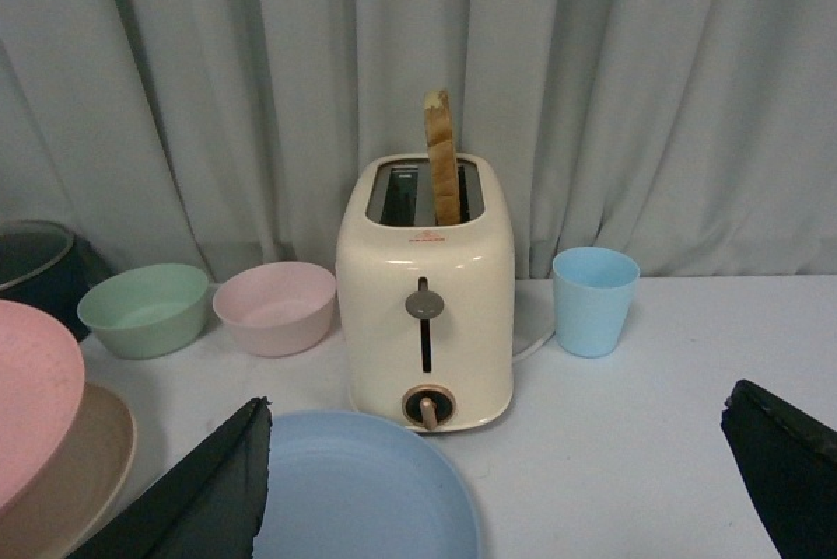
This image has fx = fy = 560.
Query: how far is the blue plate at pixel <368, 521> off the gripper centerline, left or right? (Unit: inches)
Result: left by 2 in
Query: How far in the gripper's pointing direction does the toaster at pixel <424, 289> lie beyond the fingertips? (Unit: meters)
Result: 0.23 m
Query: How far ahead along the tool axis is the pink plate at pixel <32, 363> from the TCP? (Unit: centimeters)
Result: 24 cm
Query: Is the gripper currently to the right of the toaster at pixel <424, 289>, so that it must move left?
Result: yes
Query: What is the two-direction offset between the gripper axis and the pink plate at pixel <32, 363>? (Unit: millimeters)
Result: left by 295 mm; down by 184 mm
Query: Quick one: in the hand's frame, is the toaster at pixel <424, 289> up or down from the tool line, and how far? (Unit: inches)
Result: down by 5 in
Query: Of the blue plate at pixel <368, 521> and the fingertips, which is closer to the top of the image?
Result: the fingertips
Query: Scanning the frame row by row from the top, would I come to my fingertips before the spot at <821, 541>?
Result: yes
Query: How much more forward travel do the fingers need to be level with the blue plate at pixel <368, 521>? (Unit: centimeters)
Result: 16 cm
